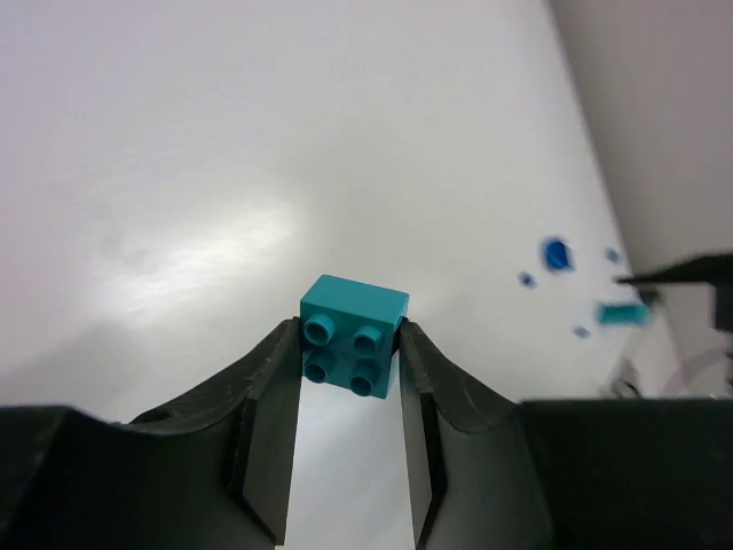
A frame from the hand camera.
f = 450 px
Question: the depth at the table at <171, 138>? Round it.
Answer: 32 centimetres.

Question: Does the camera see pixel <101, 383> at a greater distance than the teal brick at <354, 334>? Return a boolean.
Answer: True

Question: Does pixel <590, 81> or pixel <244, 128> sit farther from the camera?
Answer: Pixel <590, 81>.

Question: At what distance from the camera does pixel <452, 317> appear? Round it.
Answer: 49 centimetres.

Question: Depth reading at pixel <691, 53>? Round it.
Answer: 68 centimetres.

Question: How much farther from the camera is pixel <416, 28> than pixel <221, 256>? Round it.
Answer: 17 centimetres.

